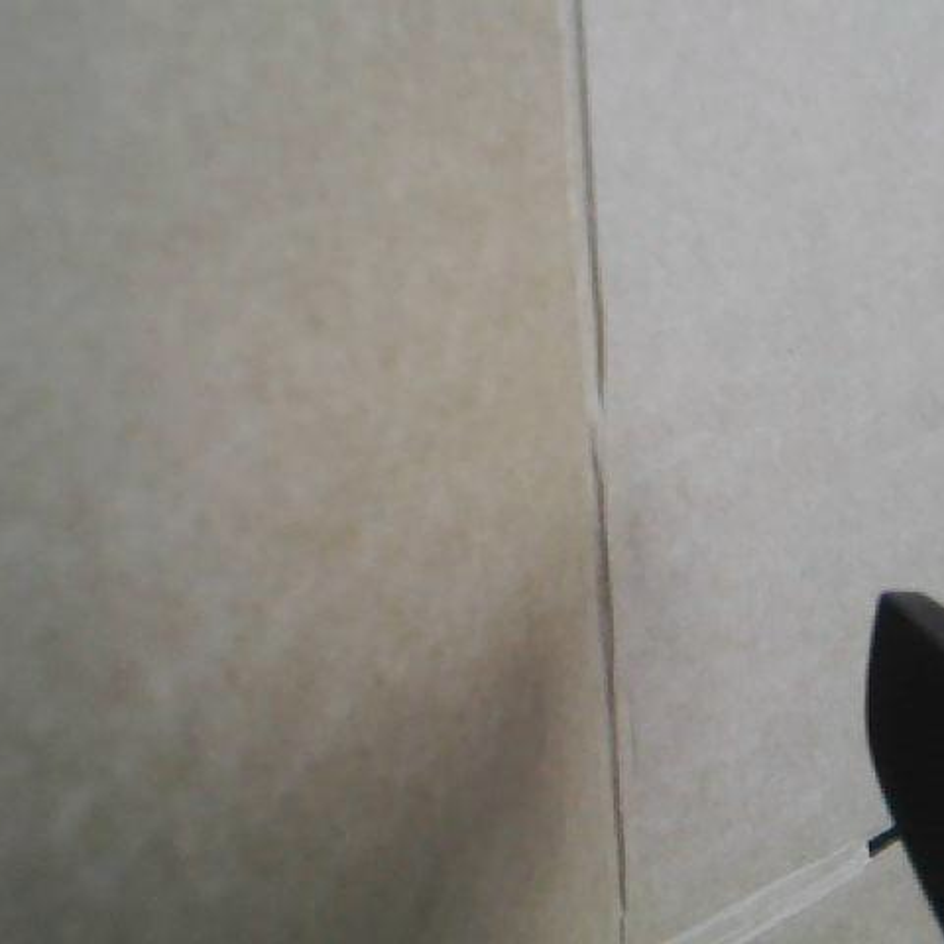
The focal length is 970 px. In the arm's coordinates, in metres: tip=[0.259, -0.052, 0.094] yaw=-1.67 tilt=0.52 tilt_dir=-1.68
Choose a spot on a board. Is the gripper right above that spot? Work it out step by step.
Board: at (882, 297)
Going straight down, the gripper lands at: (485, 593)
Error right in the picture ≈ 0.079 m
Error up in the picture ≈ 0.031 m
Picture right, in the arm's axes = (cos(yaw), sin(yaw)) = (cos(-1.67), sin(-1.67)) = (-0.099, -0.995)
Picture up, in the arm's axes = (-sin(yaw), cos(yaw)) = (0.995, -0.099)
Move = error right * picture right + error up * picture up = 0.079 * (-0.099, -0.995) + 0.031 * (0.995, -0.099) = (0.023, -0.082) m
Target = tip + move = (0.259, -0.052) + (0.023, -0.082) = (0.282, -0.134) m
Length of the move = sqrt(0.023^2 + (-0.082)^2) = 0.085 m
Lined up (within 0.02 m)? 0.085 >= 0.02, so no
